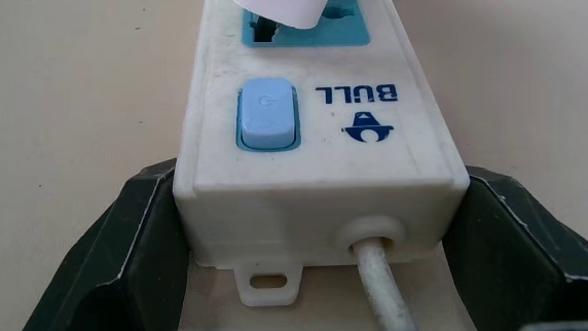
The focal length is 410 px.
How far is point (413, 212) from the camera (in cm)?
7.9
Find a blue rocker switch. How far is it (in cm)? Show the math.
Location: (267, 115)
Edge pixels: (240, 114), (295, 114)
Apparent span = 295 − 240 = 55 px
True span ≈ 1.1 cm
Distance = focal length × true span ÷ apparent span = 410 × 1.1 ÷ 55 = 8.2 cm
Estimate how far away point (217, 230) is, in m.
0.080
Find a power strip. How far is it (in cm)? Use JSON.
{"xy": [318, 148], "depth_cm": 7.9}
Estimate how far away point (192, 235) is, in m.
0.081
